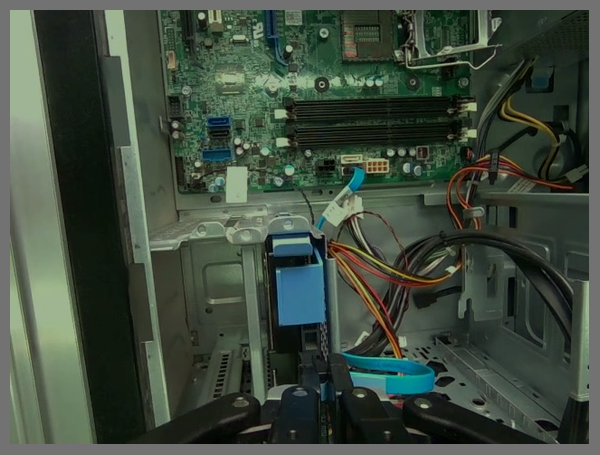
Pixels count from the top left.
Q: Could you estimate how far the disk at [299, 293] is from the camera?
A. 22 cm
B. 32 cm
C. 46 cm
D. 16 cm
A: D.
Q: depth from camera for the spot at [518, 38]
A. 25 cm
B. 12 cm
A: A.
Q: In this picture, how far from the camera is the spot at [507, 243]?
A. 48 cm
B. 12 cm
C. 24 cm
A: C.
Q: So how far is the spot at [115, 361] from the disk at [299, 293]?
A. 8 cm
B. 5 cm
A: A.
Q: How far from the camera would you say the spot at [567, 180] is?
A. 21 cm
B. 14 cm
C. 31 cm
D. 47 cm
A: C.
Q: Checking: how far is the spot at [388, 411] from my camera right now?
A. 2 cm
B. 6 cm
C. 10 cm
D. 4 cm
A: C.
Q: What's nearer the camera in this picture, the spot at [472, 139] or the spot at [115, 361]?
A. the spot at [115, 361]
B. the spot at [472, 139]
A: A.
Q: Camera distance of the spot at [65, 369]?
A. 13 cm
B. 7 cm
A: A.
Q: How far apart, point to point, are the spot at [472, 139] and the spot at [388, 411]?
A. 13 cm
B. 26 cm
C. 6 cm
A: B.
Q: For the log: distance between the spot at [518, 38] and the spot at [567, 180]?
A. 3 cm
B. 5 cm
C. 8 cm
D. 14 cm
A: D.
